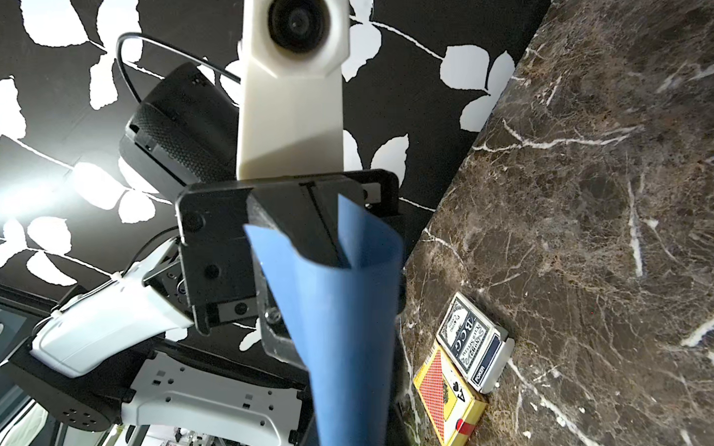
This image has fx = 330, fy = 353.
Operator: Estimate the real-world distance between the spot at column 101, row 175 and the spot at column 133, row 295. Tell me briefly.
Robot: 18.5 inches
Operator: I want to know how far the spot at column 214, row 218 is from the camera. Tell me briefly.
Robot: Looks like 5.3 inches.
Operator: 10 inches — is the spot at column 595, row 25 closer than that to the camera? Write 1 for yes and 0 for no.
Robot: 0
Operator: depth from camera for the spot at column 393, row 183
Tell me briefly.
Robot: Depth: 6.2 inches.
